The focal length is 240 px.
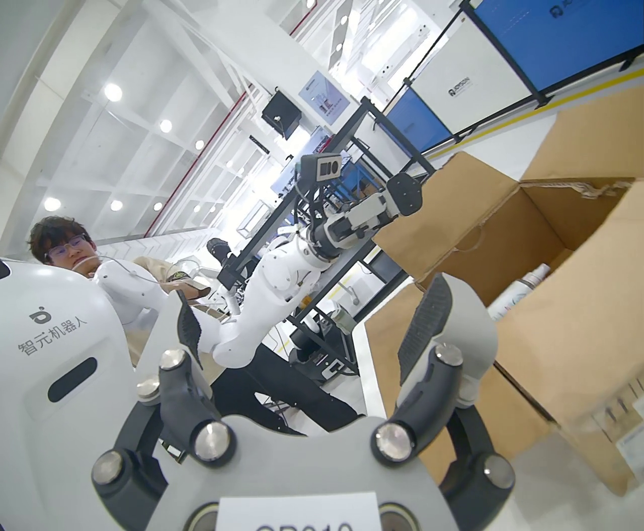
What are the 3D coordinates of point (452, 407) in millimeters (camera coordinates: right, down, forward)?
(37, 39, 63)

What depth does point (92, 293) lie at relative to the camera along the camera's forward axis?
0.346 metres

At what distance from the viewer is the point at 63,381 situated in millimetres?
253

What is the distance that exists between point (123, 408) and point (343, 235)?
376 mm

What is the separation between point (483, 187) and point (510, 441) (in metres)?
0.381

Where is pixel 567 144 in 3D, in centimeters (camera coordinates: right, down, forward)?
(33.9, -15.9, 29.3)

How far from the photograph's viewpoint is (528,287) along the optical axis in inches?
14.98

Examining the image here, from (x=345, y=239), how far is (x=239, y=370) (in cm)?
84.9

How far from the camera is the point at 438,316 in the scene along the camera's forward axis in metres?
0.082

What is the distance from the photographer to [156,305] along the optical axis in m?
0.499

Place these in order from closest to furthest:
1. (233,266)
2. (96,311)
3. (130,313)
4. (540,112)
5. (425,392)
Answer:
(425,392), (96,311), (130,313), (233,266), (540,112)

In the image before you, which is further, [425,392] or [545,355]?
[545,355]

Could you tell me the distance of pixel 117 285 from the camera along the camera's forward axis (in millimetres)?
452

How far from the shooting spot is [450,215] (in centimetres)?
42.5

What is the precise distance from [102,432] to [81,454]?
0.033 m

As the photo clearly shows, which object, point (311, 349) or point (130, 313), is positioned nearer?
point (130, 313)

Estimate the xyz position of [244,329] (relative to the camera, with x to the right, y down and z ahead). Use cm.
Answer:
(-15.5, 14.9, 53.9)

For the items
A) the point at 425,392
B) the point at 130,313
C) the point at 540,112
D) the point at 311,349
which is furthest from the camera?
the point at 540,112

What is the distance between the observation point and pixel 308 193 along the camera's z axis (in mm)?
372

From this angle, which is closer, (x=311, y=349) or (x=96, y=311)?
(x=96, y=311)

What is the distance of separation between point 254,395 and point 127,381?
72.4 centimetres

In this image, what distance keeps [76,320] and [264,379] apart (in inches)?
31.70

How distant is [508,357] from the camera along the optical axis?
212mm
